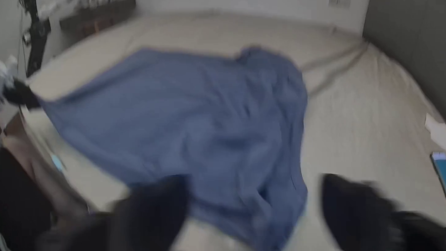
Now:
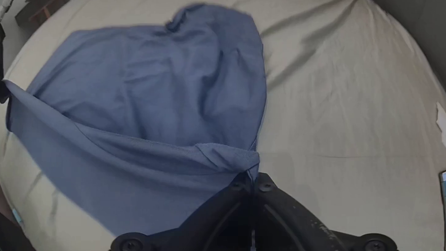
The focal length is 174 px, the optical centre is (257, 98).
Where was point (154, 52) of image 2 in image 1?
[233, 69]
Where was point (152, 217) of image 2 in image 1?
[244, 146]
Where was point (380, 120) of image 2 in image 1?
[378, 119]
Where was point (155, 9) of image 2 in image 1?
[219, 45]
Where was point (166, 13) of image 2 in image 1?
[229, 49]
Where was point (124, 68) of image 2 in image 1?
[212, 75]
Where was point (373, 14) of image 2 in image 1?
[377, 61]
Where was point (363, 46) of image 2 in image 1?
[367, 80]
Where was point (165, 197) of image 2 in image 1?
[254, 136]
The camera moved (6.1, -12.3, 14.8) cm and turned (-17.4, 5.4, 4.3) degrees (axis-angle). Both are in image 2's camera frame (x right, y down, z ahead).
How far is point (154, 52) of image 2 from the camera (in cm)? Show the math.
In image 1: (233, 69)
Lens distortion: too large to triangulate
Depth by eye ≈ 26.0 cm
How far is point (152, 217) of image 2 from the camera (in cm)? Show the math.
In image 1: (244, 146)
Lens distortion: too large to triangulate
Depth by eye ≈ 12.6 cm
